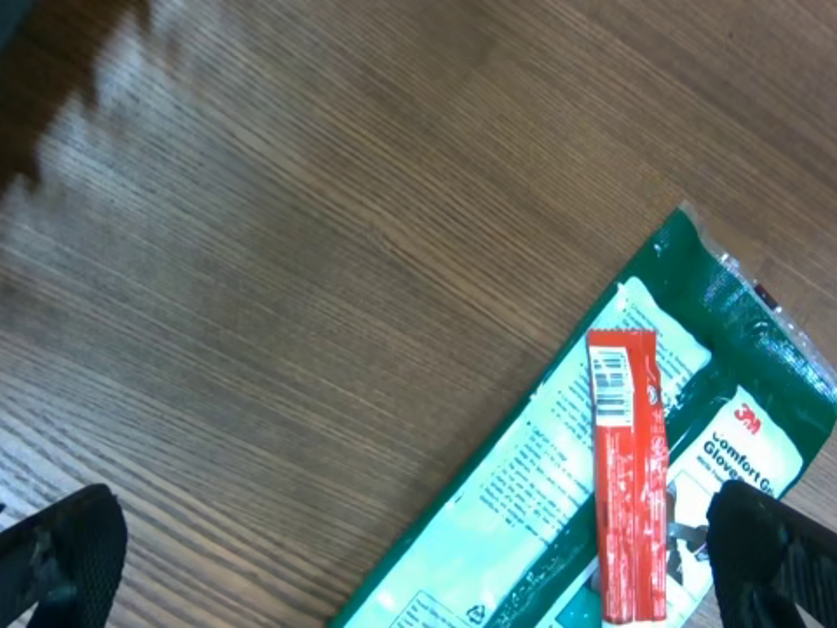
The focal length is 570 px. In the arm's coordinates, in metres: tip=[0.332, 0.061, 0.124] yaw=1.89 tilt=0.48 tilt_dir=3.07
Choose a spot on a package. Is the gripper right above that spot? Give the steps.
Package: at (490, 566)
Where the gripper would land: (351, 394)
Gap right in the picture ≈ 0.056 m
Gap up in the picture ≈ -0.071 m
Picture right, in the arm's axes = (cos(yaw), sin(yaw)) = (cos(1.89), sin(1.89)) = (-0.314, 0.949)
Picture up, in the arm's axes = (-sin(yaw), cos(yaw)) = (-0.949, -0.314)
Move = gap right × picture right + gap up × picture up = 0.056 × (-0.314, 0.949) + (-0.071) × (-0.949, -0.314) = (0.050, 0.075) m
New position = tip + move = (0.332, 0.061) + (0.050, 0.075) = (0.382, 0.136) m
Distance to move = √(0.050² + 0.075²) = 0.090 m
Lined up (within 0.02 m)? 0.090 ≥ 0.02, so no
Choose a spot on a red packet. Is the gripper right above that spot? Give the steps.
Red packet: at (630, 433)
Where the gripper would land: (351, 394)
Gap right in the picture ≈ 0.110 m
Gap up in the picture ≈ -0.015 m
Picture right, in the arm's axes = (cos(yaw), sin(yaw)) = (cos(1.89), sin(1.89)) = (-0.314, 0.949)
Picture up, in the arm's axes = (-sin(yaw), cos(yaw)) = (-0.949, -0.314)
Move = gap right × picture right + gap up × picture up = 0.110 × (-0.314, 0.949) + (-0.015) × (-0.949, -0.314) = (-0.020, 0.109) m
New position = tip + move = (0.332, 0.061) + (-0.020, 0.109) = (0.312, 0.170) m
Distance to move = √((-0.020)² + 0.109²) = 0.111 m
Lined up (within 0.02 m)? 0.111 ≥ 0.02, so no
